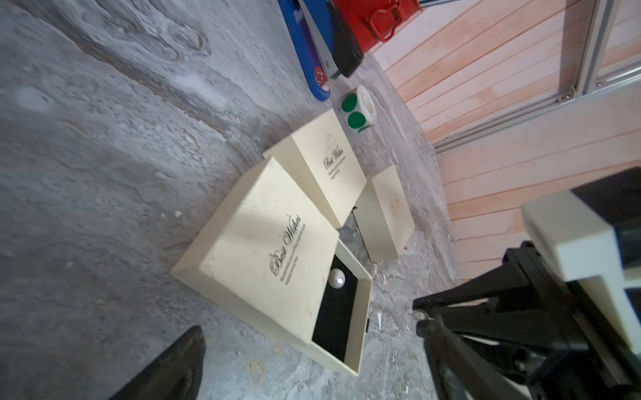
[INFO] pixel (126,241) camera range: 107 mm
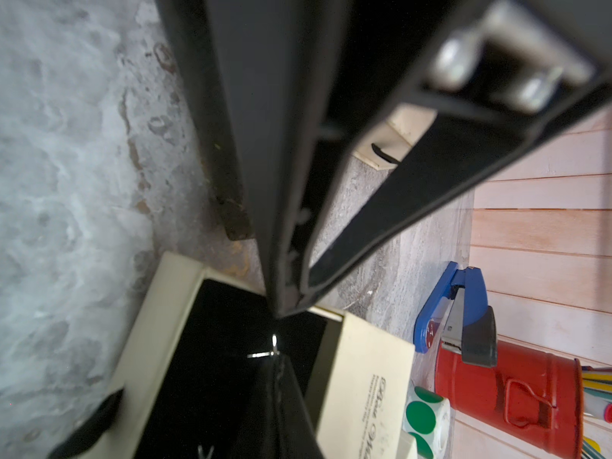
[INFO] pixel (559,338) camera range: 431 mm
